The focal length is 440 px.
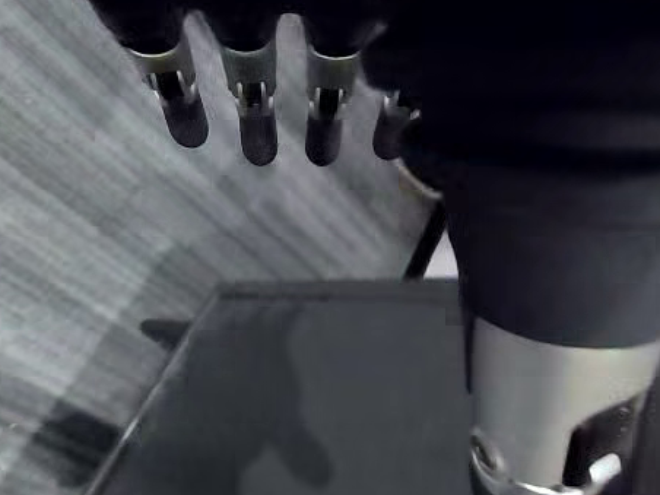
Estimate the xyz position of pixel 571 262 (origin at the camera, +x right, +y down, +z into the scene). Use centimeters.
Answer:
(3.0, 0.2, 5.5)

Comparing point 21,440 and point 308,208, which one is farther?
point 308,208

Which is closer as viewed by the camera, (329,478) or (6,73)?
(329,478)

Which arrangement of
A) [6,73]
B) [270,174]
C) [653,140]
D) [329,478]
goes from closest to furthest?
[653,140], [329,478], [6,73], [270,174]

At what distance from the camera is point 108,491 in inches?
14.77

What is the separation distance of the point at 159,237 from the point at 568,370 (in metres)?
0.615

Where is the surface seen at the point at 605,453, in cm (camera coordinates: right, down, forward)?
(4.6, 3.4, 7.5)

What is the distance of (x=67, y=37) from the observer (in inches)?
21.60

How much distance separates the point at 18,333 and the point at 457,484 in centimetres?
54.4

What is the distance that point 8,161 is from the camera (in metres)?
0.517

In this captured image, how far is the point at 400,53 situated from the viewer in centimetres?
5.7

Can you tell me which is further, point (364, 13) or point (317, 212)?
point (317, 212)

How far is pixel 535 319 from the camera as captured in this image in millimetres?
62

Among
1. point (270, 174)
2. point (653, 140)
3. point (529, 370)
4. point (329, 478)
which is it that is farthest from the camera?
point (270, 174)

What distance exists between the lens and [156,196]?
0.612 m

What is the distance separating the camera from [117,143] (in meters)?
0.582

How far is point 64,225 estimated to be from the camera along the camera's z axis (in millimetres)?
550

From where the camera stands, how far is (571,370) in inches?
2.51

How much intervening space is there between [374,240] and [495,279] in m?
0.775

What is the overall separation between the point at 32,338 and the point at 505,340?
1.991 ft

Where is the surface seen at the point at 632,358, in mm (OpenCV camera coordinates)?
(43, 16, 63)

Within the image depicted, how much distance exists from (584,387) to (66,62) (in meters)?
0.658
